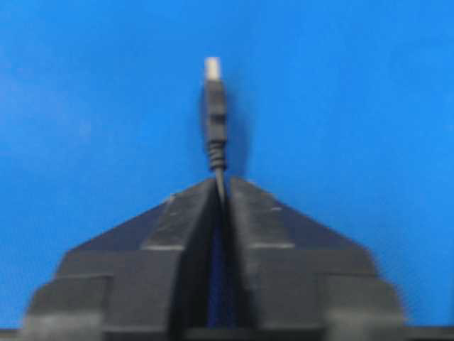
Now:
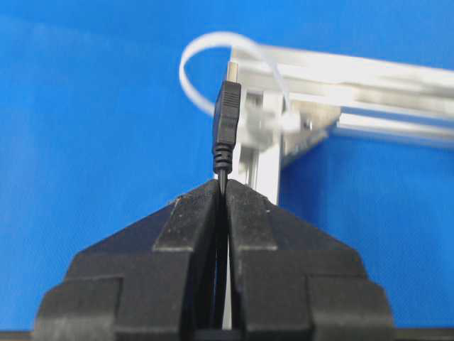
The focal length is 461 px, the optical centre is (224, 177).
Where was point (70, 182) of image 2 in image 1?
[329, 19]
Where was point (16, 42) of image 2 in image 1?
out of view
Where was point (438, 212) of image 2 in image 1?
out of view
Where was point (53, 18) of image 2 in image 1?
out of view
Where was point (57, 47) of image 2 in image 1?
out of view
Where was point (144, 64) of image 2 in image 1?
out of view
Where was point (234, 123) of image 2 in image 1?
moved
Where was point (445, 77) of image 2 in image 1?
out of view
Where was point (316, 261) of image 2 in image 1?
on the gripper
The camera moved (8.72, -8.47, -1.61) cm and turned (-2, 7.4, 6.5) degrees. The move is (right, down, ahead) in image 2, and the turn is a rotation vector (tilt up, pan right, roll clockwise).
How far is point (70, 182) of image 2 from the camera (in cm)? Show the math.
In image 1: (329, 19)
Lens distortion: small
With the camera's turn undone = (329, 19) rotated by (2, -7.4, -6.5) degrees = (250, -4)
Parallax in y = -4 - 182 = -186 px
Pixels from centre = -4 - 177 = -181 px
Depth = (focal length * move down - pixels from centre * move ahead) / parallax = (461 * (-8.47) - (-181) * (-1.61)) / (-186) = (-3904.67 - 291.41) / (-186) = -4196.08 / (-186) = 22.6 cm
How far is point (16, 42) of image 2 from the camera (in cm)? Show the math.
In image 1: out of view, so can't triangulate
Estimated depth ~ 26.1 cm
